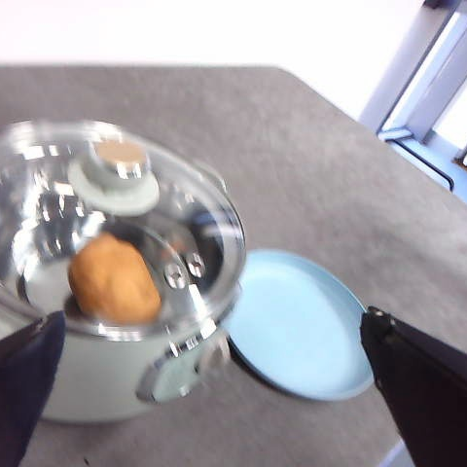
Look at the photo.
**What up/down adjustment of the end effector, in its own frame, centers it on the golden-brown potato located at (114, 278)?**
down by 8.8 centimetres

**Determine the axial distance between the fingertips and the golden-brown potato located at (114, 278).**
20.9 centimetres

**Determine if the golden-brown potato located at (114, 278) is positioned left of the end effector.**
yes

